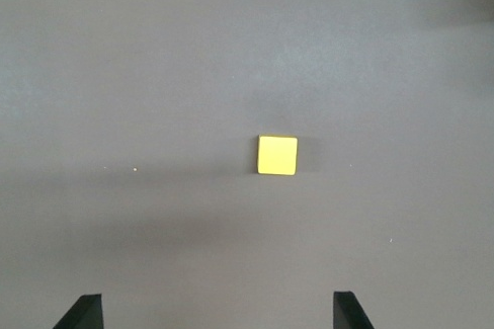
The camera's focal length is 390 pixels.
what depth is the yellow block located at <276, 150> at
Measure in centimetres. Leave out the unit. 51.7
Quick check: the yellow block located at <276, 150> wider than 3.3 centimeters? Yes
